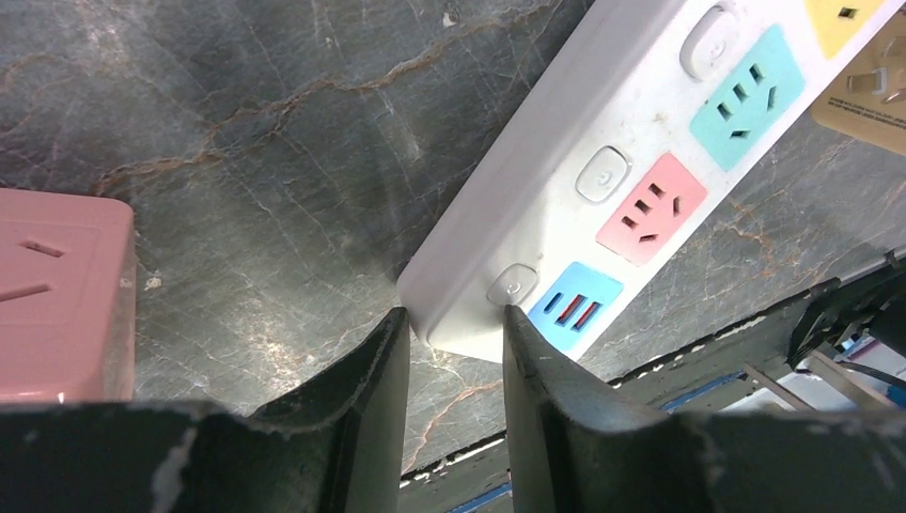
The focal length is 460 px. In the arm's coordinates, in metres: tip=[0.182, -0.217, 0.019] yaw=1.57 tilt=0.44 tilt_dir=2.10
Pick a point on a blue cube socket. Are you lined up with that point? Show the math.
Blue cube socket: at (763, 86)
Spot straight below the gripper: (454, 315)
Gap right in the image: about 0.095 m
Gap up in the image: about 0.063 m
Image right, in the arm's axes = (cos(yaw), sin(yaw)) = (cos(1.57), sin(1.57)) = (0.001, 1.000)
Image up, in the arm's axes = (-sin(yaw), cos(yaw)) = (-1.000, 0.001)
Move = gap right * image right + gap up * image up = 0.095 * (0.001, 1.000) + 0.063 * (-1.000, 0.001) = (-0.063, 0.095) m
Target = tip + move = (0.182, -0.217) + (-0.063, 0.095) = (0.119, -0.122) m
Distance to move = sqrt((-0.063)^2 + 0.095^2) = 0.114 m
Lined up (within 0.02 m)? 0.114 >= 0.02, so no
